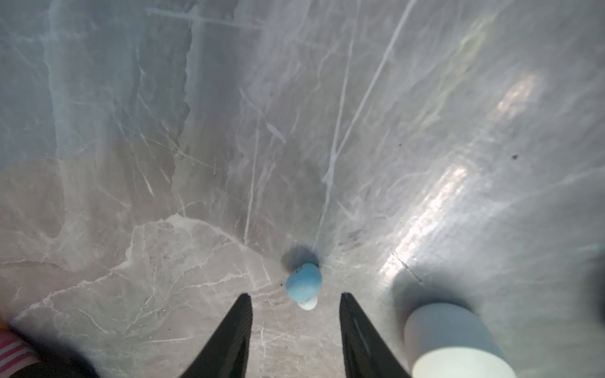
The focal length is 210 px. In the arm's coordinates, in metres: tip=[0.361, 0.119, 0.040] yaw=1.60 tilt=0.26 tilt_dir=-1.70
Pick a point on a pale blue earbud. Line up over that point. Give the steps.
Pale blue earbud: pixel (303, 284)
Going straight down, the gripper lands at: (301, 271)
Gap right in the picture ≈ 0.001 m
Gap up in the picture ≈ -0.005 m
Picture right, in the arm's axes = (cos(yaw), sin(yaw)) = (cos(1.60), sin(1.60)) = (-0.029, 1.000)
Picture up, in the arm's axes = (-sin(yaw), cos(yaw)) = (-1.000, -0.029)
Move = gap right * picture right + gap up * picture up = 0.001 * (-0.029, 1.000) + (-0.005) * (-1.000, -0.029) = (0.005, 0.001) m
Goal = tip + move = (0.361, 0.119) + (0.005, 0.001) = (0.366, 0.120) m
Length of the move = sqrt(0.005^2 + 0.001^2) = 0.005 m
Lined up before moving (within 0.02 m)? 0.005 < 0.02, so yes
